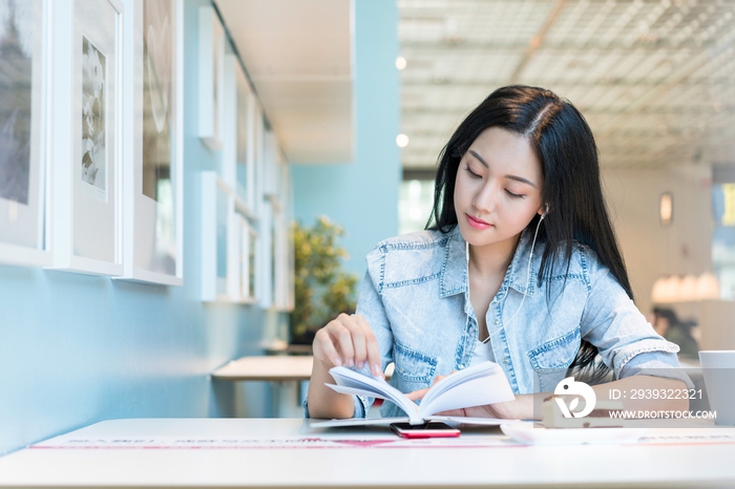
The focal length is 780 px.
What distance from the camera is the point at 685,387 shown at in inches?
59.1

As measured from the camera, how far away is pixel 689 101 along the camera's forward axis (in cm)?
971

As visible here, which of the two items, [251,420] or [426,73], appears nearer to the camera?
[251,420]

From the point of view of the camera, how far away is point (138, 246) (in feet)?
5.58

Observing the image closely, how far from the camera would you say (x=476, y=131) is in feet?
5.59

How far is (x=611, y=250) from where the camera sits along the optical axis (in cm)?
174

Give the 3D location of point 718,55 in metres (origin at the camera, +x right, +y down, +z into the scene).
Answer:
(2.77, -1.49, 6.13)

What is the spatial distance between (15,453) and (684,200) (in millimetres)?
7025

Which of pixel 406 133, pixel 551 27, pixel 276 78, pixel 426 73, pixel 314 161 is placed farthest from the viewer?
pixel 406 133

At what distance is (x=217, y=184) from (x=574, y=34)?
723 centimetres

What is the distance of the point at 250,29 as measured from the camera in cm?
324

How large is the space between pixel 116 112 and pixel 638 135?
13430 millimetres

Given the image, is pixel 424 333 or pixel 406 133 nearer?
pixel 424 333

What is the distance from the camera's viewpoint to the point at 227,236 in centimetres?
310

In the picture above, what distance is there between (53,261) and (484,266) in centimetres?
96

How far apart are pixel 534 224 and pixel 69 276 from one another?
103cm

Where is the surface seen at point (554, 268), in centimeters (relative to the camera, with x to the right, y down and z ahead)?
(42, 5, 173)

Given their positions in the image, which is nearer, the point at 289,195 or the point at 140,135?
the point at 140,135

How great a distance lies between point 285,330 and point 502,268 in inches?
194

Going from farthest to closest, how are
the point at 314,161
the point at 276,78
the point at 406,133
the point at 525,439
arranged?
the point at 406,133 → the point at 314,161 → the point at 276,78 → the point at 525,439

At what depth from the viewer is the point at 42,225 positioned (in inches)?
47.1

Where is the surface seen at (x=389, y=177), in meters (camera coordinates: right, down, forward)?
(0.19, -0.58, 6.76)

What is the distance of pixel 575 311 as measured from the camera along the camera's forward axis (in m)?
1.69
